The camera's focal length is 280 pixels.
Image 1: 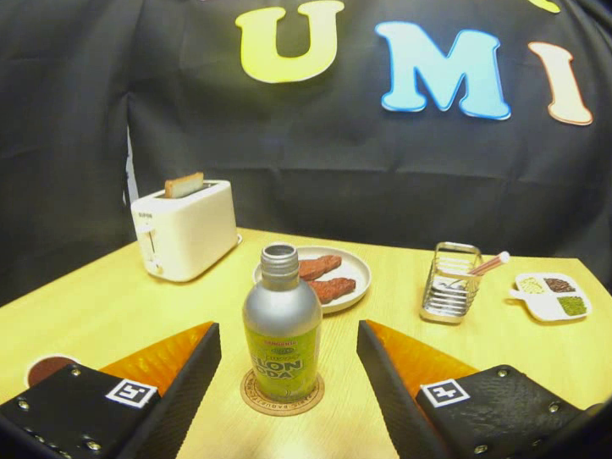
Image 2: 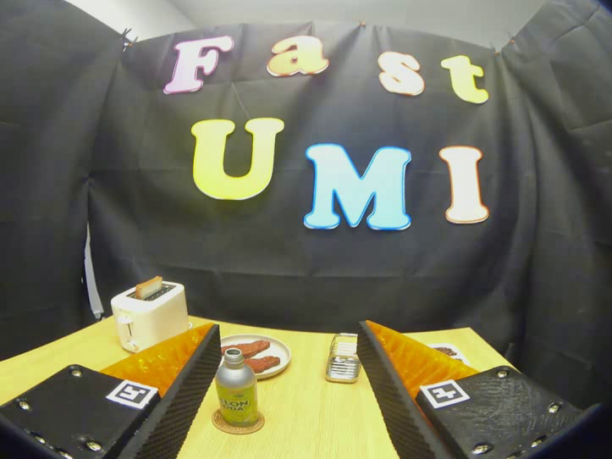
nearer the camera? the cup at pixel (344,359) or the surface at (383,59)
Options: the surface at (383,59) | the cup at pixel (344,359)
the cup at pixel (344,359)
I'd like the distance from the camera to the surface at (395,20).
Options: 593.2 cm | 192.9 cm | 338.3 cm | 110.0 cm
110.0 cm
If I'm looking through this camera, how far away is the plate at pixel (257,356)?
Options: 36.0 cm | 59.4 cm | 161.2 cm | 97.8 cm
59.4 cm
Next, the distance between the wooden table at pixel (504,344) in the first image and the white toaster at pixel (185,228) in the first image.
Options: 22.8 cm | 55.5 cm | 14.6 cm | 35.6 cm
55.5 cm
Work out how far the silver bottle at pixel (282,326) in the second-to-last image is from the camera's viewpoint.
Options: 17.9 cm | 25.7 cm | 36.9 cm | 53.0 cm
17.9 cm
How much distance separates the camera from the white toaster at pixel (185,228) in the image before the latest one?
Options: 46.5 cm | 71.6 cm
46.5 cm
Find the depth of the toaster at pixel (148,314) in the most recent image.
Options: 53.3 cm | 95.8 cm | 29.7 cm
53.3 cm
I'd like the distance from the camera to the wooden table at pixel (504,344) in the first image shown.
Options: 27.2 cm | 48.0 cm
27.2 cm
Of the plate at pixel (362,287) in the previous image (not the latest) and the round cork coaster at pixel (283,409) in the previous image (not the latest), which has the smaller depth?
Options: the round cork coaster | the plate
the round cork coaster
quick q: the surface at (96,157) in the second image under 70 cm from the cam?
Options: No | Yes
No
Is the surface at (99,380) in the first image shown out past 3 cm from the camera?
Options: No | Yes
Yes
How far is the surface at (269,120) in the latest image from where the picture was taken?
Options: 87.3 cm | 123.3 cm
87.3 cm
